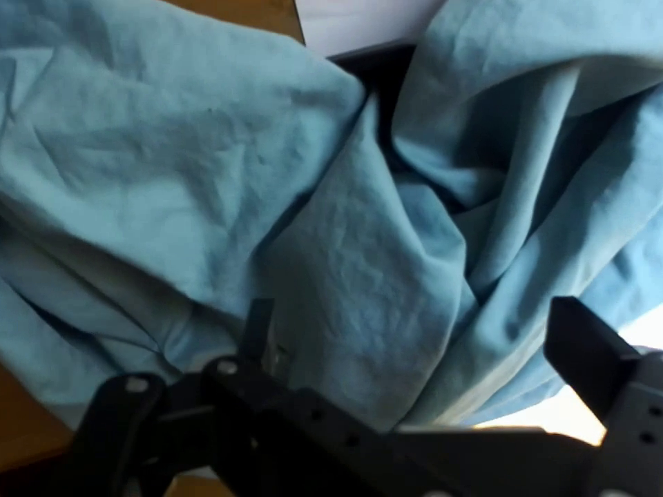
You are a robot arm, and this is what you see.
How far away from the viewer does the spot at pixel (632, 373) sit, in inches? Roughly is fine. Just the number.
5

How far is the spot at pixel (306, 150) located from the spot at pixel (569, 283), in inches? Roughly is fine. Just the number.
4

For this image, is the spot at pixel (588, 431) less than 31 inches away from the camera? True or false?
True

What distance is the spot at pixel (569, 283) from the camera at, in inches? Roughly is fine. Just the number.
7

From where this photo was taken, how far away is the spot at pixel (306, 150), in inches? Roughly is fine. Just the number.
8

How far off is the spot at pixel (588, 431) from the spot at pixel (76, 134), in inches? Roughly is fine. Just the number.
15

